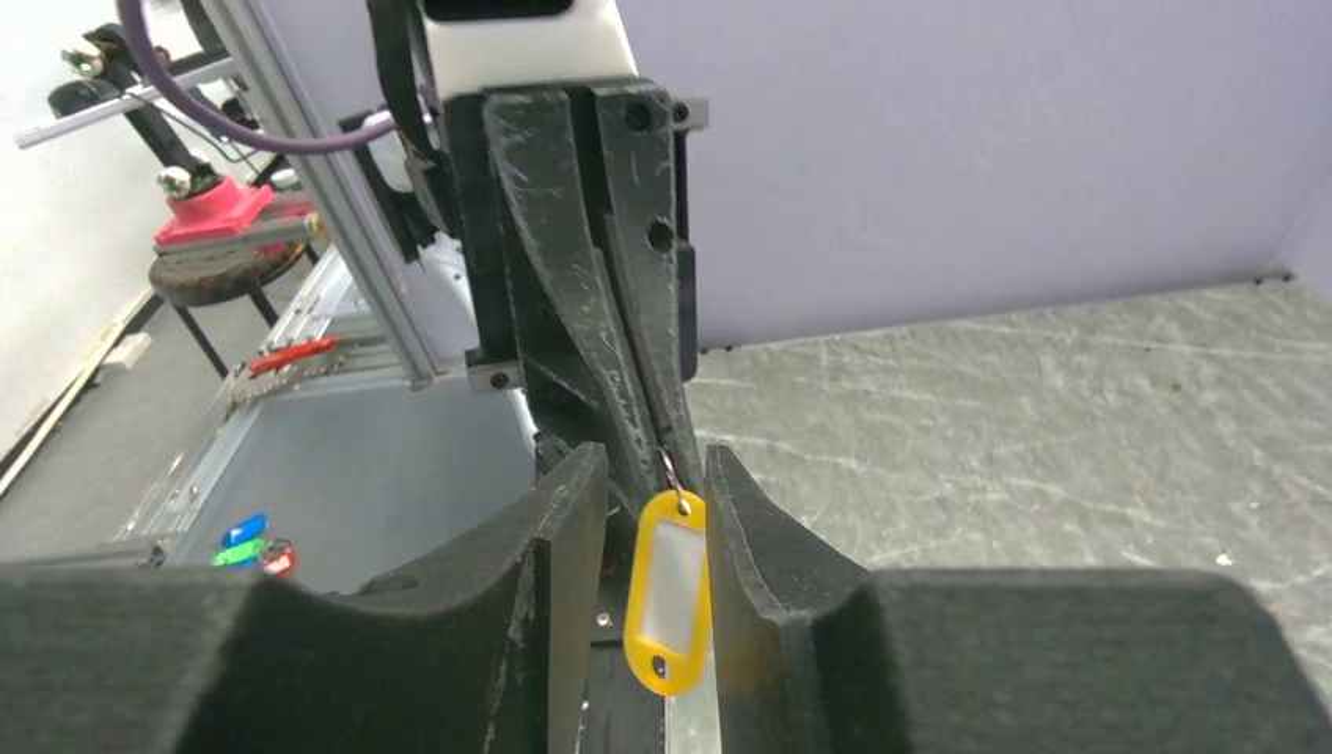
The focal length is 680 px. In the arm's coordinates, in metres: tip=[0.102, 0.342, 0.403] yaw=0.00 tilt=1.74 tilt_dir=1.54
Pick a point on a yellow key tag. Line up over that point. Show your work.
Yellow key tag: at (668, 616)
Going straight down, the gripper lands at: (664, 510)
Gap right in the picture ≈ -0.002 m
Gap up in the picture ≈ -0.016 m
Picture right, in the arm's axes = (cos(yaw), sin(yaw)) = (cos(0.00), sin(0.00)) = (1.000, 0.000)
Picture up, in the arm's axes = (-sin(yaw), cos(yaw)) = (0.000, 1.000)
Move = gap right · picture right + gap up · picture up = -0.002 · (1.000, 0.000) + (-0.016) · (0.000, 1.000) = (-0.002, -0.016) m
New position = tip + move = (0.102, 0.342) + (-0.002, -0.016) = (0.100, 0.326) m
Length of the move = √((-0.002)² + (-0.016)²) = 0.016 m
Lined up before the move (within 0.02 m)? 0.016 < 0.02, so yes
